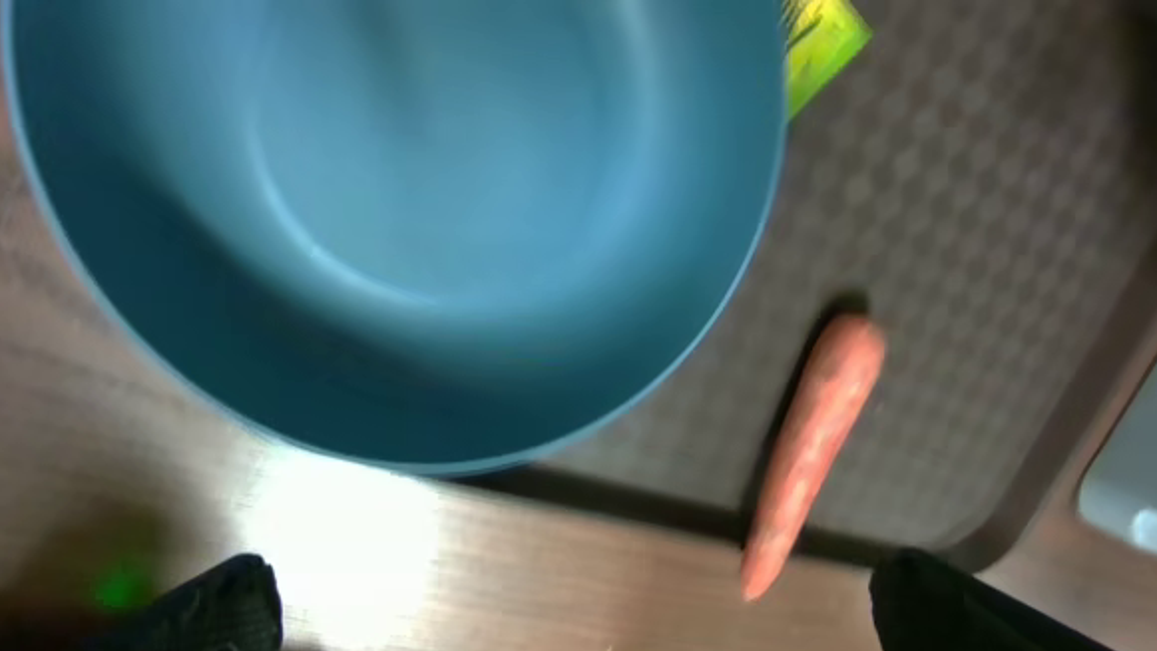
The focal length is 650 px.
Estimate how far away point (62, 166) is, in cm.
15.3
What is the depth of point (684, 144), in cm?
22.8
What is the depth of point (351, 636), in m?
0.282
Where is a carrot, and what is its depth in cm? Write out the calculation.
Pixel: (847, 359)
Edge pixels: (743, 566), (867, 319)
Size in pixels = sqrt((867 - 743)^2 + (566 - 319)^2) = 276 px
Actual size: about 12.1 cm
Distance = focal length * actual size / size in pixels = 650 * 12.1 / 276 = 28.5 cm
